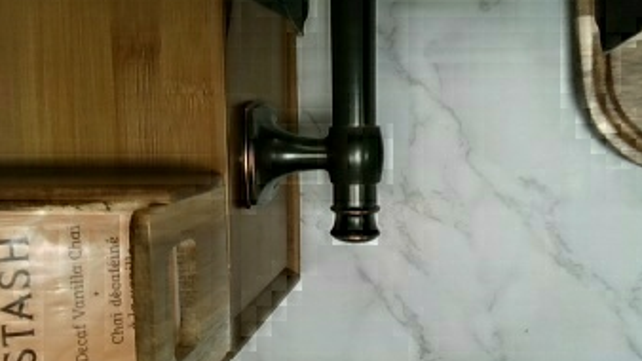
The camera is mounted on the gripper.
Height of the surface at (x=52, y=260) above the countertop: 17 cm
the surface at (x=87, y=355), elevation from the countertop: 17 cm
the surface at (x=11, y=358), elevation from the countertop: 18 cm
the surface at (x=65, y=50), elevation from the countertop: 13 cm
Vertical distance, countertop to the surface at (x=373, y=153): 8 cm
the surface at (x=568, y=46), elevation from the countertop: 0 cm
